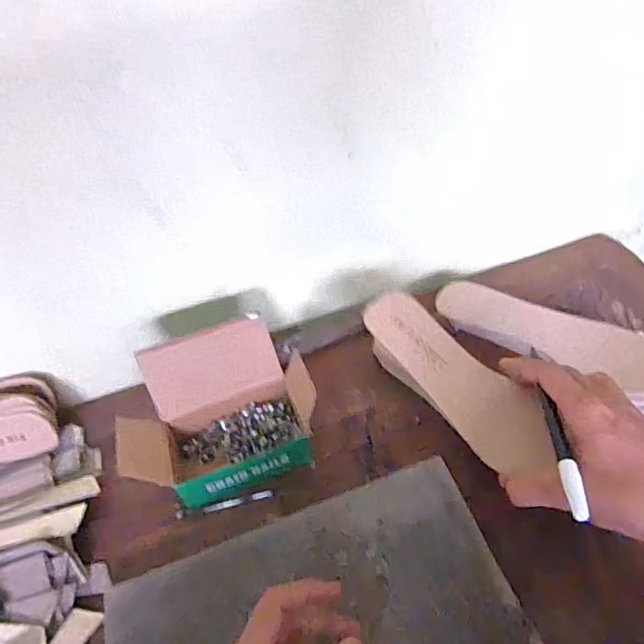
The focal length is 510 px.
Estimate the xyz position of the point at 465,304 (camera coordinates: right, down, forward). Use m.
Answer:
(0.155, -0.018, 0.549)

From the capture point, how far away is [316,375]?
0.54 metres

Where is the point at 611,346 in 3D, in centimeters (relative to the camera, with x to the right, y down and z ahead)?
(28.1, 2.4, 48.5)

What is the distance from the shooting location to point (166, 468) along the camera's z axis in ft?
1.43

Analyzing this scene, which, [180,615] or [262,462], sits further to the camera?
[262,462]

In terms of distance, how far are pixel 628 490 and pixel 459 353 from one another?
17.0 cm

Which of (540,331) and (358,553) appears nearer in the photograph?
(358,553)

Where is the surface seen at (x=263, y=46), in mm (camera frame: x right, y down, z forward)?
(-87, -412, 778)

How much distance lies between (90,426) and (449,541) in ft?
1.23

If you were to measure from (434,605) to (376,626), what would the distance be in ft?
0.15

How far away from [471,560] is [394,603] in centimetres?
6.7

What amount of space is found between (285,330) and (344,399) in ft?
0.41

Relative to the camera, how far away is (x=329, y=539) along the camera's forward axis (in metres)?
0.42

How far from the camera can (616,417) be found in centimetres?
31.1

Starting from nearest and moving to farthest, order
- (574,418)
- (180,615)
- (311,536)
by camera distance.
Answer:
(574,418)
(180,615)
(311,536)

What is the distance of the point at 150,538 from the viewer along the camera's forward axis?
448mm

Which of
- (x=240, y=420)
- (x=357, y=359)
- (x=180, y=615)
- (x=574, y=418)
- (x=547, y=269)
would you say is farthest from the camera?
(x=547, y=269)

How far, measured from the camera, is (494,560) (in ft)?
1.25

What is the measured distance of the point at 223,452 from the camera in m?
0.48

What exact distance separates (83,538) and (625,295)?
60.4cm

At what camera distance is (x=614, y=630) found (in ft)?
1.20

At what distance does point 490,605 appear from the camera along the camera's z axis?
36.1 cm

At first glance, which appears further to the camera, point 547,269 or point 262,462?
point 547,269
